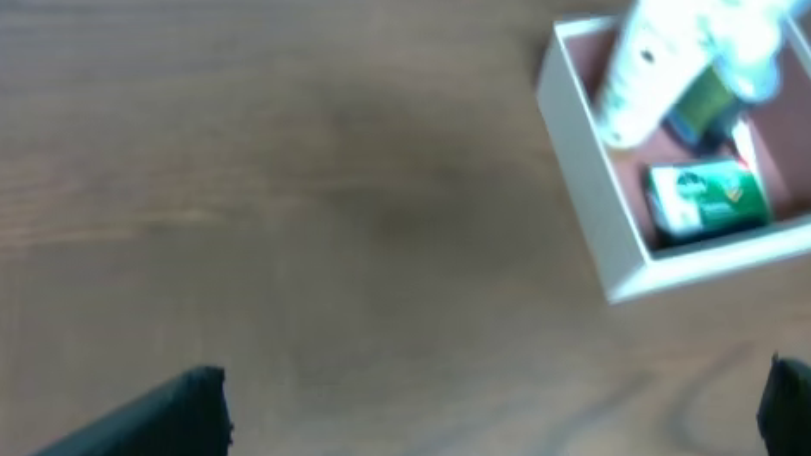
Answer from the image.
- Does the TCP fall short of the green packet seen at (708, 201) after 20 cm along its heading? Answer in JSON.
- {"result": true}
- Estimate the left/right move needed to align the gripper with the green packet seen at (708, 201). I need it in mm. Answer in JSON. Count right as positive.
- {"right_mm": 172}
